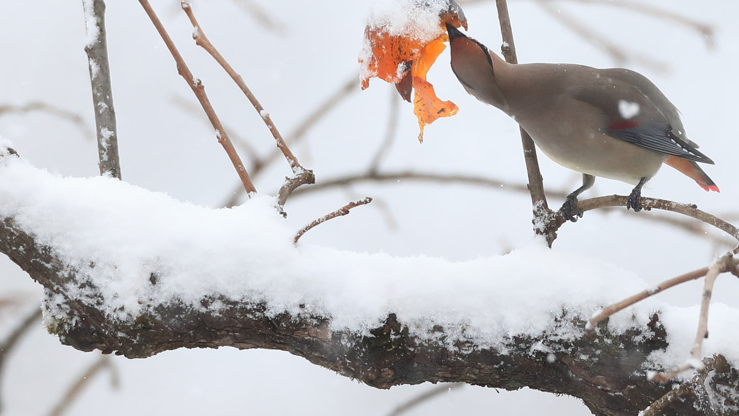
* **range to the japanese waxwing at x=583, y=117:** 68 cm.
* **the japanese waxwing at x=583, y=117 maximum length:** 17 cm.
